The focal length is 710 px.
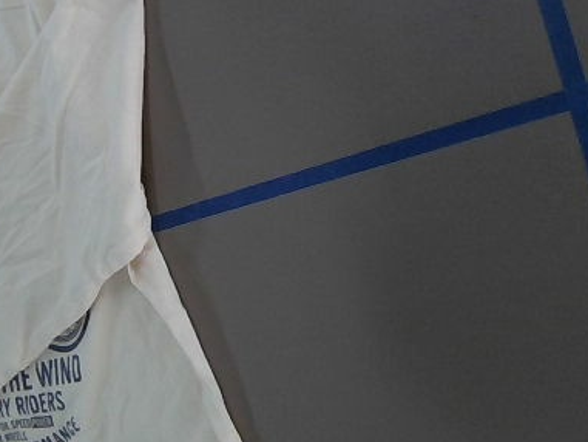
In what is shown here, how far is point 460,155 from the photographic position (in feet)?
1.19

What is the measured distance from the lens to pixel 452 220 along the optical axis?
366 millimetres

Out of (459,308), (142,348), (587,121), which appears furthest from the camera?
(142,348)

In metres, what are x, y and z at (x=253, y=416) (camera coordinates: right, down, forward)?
(-0.023, 0.112, 0.414)

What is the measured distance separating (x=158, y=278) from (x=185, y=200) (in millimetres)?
49

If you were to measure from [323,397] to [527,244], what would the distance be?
0.449ft

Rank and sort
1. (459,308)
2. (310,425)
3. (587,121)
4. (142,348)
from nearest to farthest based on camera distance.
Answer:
(587,121) < (459,308) < (310,425) < (142,348)

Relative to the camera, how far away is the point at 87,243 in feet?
1.39

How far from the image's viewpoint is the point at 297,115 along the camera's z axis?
0.39m

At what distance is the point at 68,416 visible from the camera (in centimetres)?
45.3

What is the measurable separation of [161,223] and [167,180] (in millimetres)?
26

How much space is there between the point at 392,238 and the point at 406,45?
100mm

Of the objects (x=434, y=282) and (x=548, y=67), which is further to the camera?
(x=434, y=282)

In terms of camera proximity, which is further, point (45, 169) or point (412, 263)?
point (45, 169)

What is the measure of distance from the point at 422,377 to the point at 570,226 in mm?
107

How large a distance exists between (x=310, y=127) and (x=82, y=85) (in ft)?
0.47

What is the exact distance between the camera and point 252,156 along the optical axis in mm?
399

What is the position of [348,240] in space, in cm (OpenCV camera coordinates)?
(2.9, 1.0, 38.6)

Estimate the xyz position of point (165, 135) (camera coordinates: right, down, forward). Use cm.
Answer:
(-7.6, -5.1, 41.7)

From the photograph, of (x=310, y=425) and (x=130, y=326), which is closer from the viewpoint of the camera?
(x=310, y=425)

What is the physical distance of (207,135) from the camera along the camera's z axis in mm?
408

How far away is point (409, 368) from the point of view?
38.1 centimetres

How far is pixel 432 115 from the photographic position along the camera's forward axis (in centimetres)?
36.4
